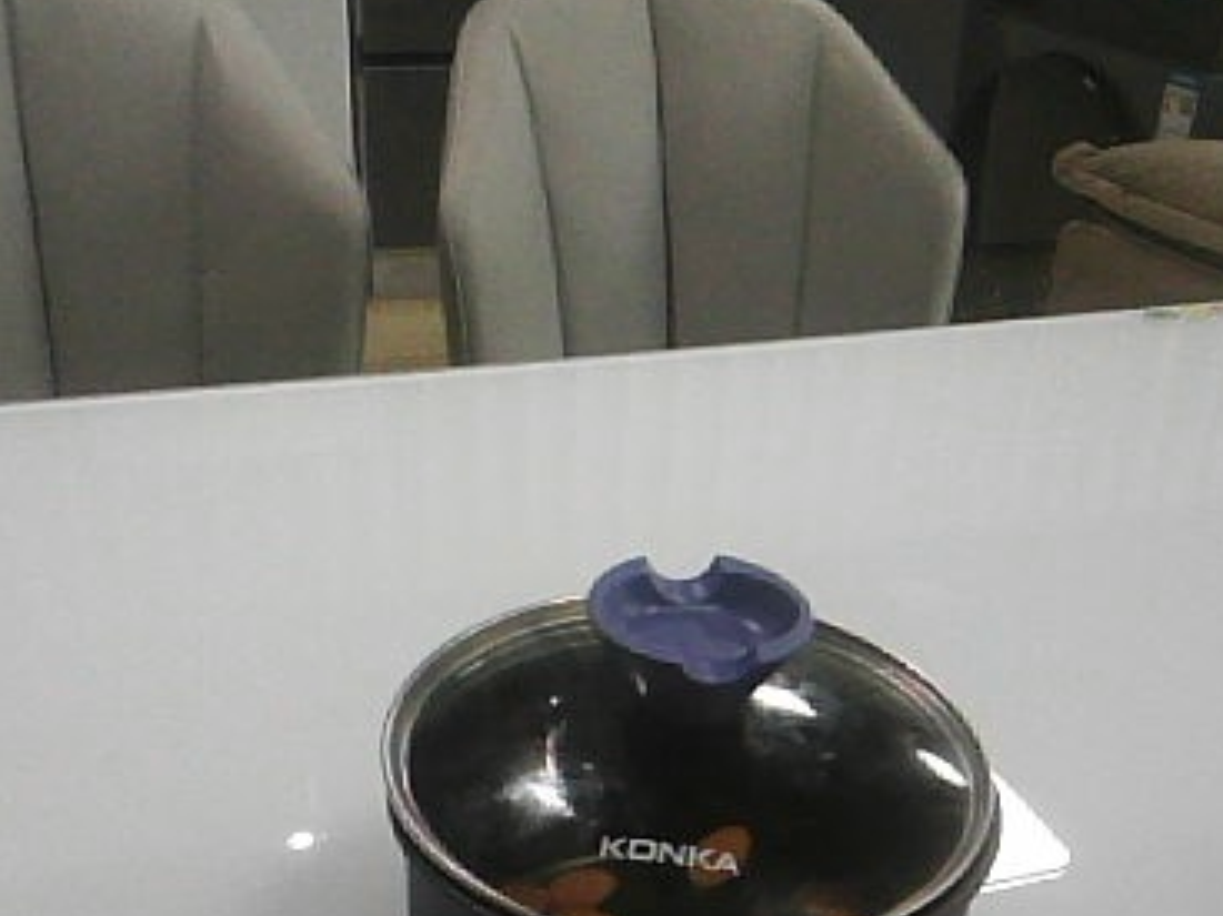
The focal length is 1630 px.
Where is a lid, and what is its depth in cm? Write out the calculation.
Location: (654, 764)
Edges: (388, 769), (974, 742)
Apparent span = sqrt((974 - 388)^2 + (769 - 742)^2) = 587 px
True span: about 16.8 cm
Distance from the camera = focal length * true span / apparent span = 1630 * 16.8 / 587 = 46.7 cm
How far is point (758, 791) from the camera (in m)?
0.434
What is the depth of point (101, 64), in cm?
132.3
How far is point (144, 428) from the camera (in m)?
0.890
